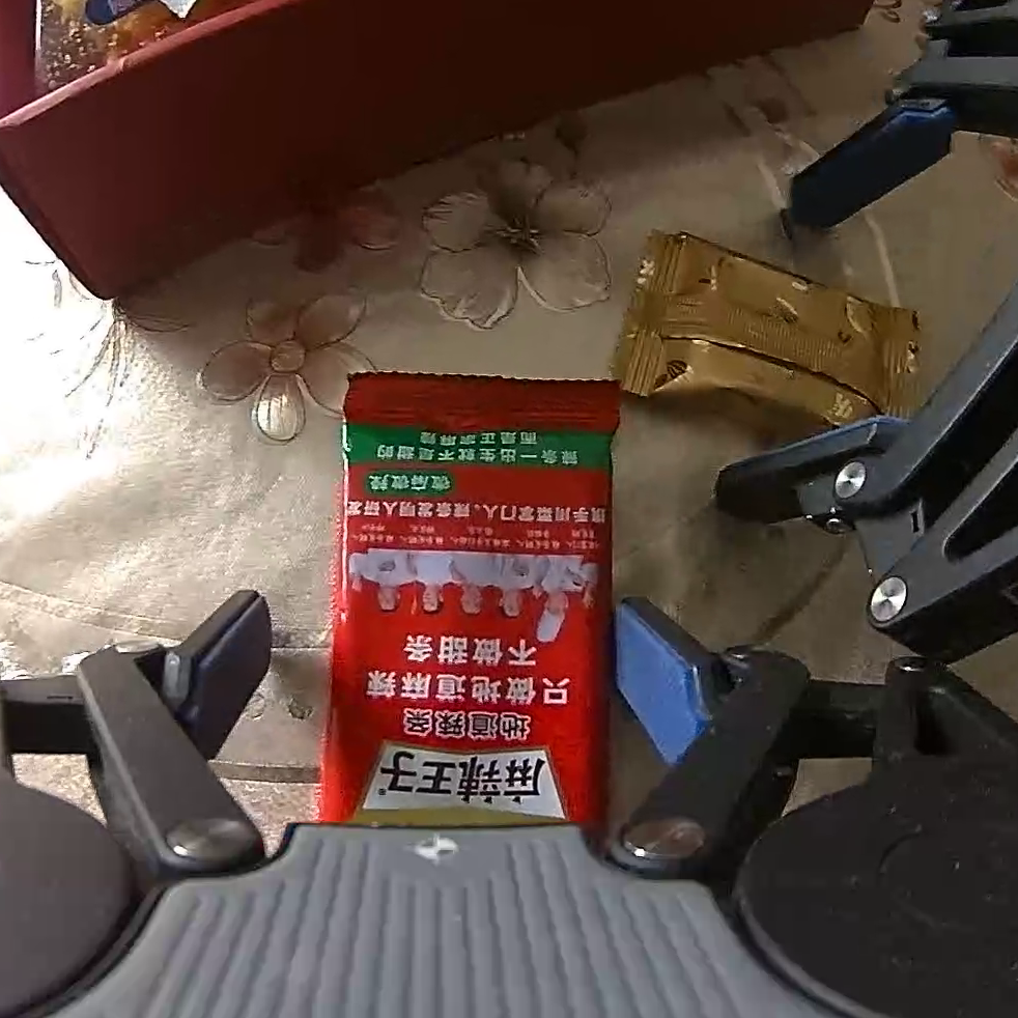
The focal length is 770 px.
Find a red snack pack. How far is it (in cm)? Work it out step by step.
Pixel: (471, 648)
Edges: (335, 596), (609, 606)
Span in the image = sqrt((609 - 335)^2 + (606 - 596)^2) = 274 px
Actual span ≈ 5.2 cm
Depth = focal length * actual span / span in the image = 770 * 5.2 / 274 = 14.6 cm
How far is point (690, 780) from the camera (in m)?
0.070
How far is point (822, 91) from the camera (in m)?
0.212
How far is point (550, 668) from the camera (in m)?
0.138
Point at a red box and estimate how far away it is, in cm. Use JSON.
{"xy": [286, 100], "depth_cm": 15.9}
